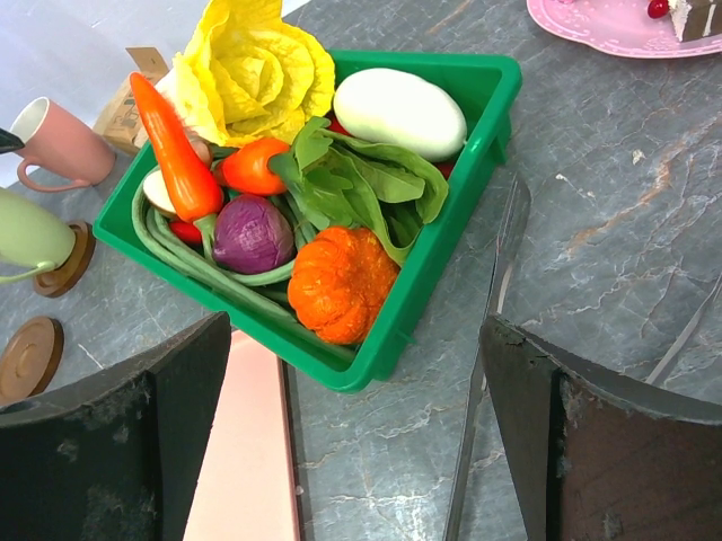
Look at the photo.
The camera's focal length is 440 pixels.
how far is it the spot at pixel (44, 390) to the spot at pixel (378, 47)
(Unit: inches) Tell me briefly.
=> Close to 20.8 in.
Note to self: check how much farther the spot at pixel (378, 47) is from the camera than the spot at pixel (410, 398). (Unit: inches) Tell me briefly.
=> by 6.2 in
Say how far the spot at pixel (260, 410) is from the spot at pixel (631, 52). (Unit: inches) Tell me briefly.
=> 14.8 in or so.
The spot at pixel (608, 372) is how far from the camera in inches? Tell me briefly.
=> Looks like 3.7 in.
